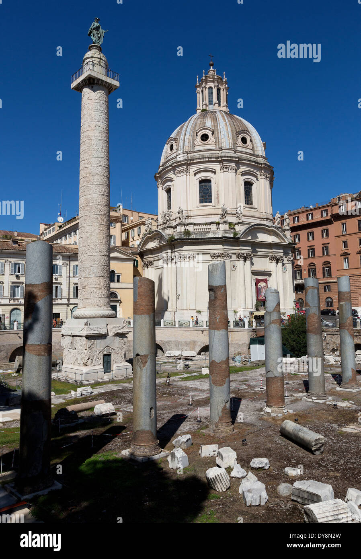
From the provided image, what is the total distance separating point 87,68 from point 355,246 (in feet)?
123

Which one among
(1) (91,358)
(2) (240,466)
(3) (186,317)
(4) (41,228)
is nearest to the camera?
(2) (240,466)

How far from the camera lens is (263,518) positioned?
6.63m

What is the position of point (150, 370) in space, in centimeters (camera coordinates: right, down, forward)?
(-71, 218, 945)

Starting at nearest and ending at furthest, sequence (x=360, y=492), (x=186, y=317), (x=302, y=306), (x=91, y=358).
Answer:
(x=360, y=492) < (x=91, y=358) < (x=186, y=317) < (x=302, y=306)

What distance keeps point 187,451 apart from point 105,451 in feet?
6.91

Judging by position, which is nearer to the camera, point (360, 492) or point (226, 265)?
point (360, 492)

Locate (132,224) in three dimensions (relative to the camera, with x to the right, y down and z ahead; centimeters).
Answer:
(-658, -751, 5378)

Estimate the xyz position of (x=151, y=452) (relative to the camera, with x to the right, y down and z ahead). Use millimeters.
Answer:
(-686, 4076, 9250)

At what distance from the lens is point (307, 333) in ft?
53.0

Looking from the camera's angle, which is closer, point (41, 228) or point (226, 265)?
point (226, 265)

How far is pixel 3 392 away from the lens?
1677cm

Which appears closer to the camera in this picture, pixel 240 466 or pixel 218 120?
pixel 240 466

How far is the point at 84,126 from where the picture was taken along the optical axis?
21.9 metres

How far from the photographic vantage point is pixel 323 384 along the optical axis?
49.4ft

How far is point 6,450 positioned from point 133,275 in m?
33.8

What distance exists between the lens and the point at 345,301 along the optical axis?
688 inches

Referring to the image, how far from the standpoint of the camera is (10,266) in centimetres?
3609

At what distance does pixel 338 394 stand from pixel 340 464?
777 centimetres

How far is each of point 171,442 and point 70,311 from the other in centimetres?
3045

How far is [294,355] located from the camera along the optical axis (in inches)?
1083

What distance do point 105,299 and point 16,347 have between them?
478 inches

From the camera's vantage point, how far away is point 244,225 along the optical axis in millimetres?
37000
